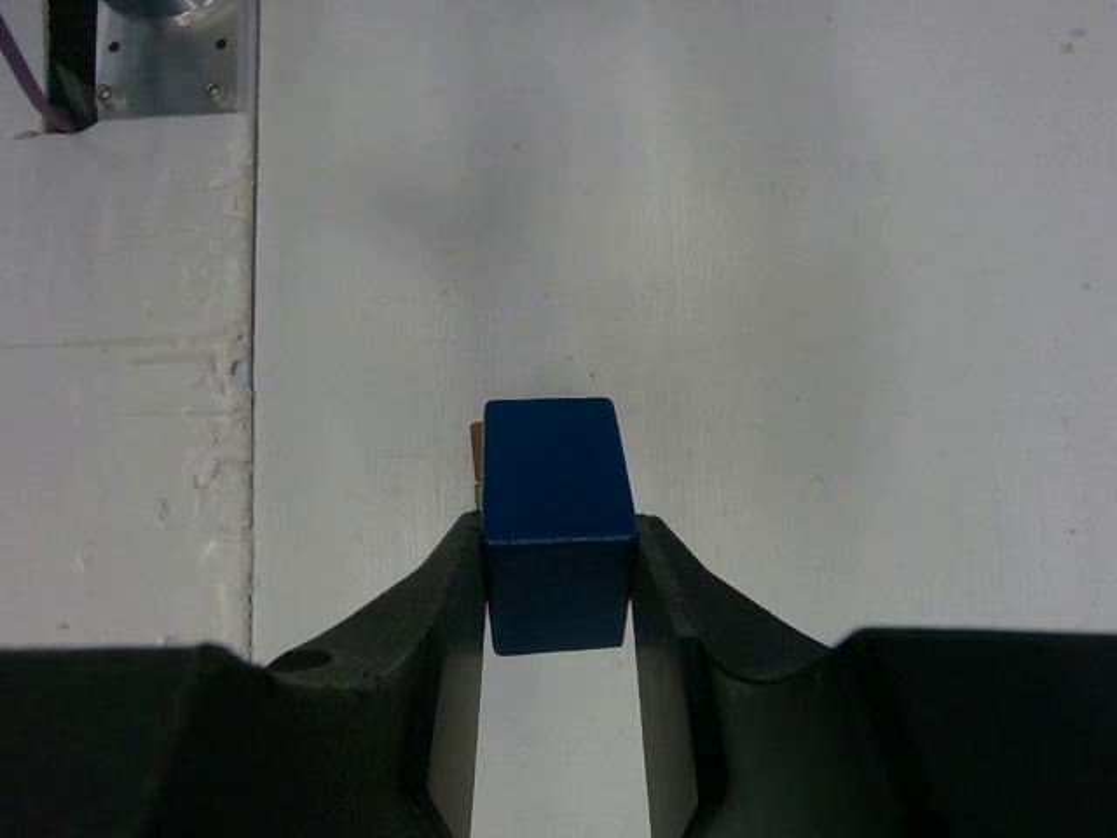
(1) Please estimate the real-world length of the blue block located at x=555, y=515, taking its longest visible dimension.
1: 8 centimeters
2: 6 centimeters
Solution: 2: 6 centimeters
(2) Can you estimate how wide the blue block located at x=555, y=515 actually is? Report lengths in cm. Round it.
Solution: 3 centimeters
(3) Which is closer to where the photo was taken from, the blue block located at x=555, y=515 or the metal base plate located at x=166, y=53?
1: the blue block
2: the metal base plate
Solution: 1: the blue block
